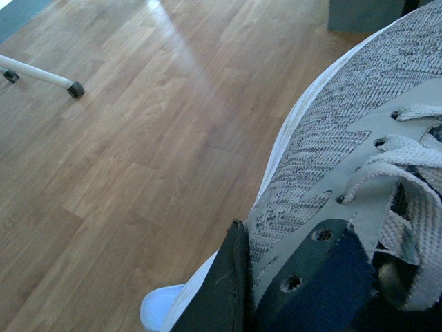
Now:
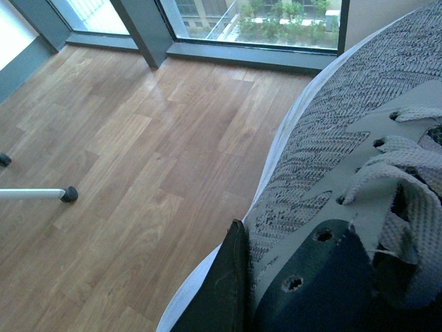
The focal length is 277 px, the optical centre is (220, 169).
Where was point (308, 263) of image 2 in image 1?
on the gripper
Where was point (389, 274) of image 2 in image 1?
on the gripper
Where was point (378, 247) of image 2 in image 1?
on the gripper
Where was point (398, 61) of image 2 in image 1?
moved
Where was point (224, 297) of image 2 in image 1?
on the gripper
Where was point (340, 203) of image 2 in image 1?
on the gripper
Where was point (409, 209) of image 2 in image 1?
on the gripper
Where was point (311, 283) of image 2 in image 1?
on the gripper
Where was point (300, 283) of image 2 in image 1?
on the gripper
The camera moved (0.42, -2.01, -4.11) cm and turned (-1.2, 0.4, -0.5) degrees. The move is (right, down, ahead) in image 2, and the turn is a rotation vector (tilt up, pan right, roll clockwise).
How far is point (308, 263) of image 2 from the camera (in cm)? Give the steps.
Match in image 1: it moves with the camera, so can't triangulate
Depth ≈ 6.5 cm
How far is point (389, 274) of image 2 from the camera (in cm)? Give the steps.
Match in image 1: it moves with the camera, so can't triangulate
Depth ≈ 6.7 cm
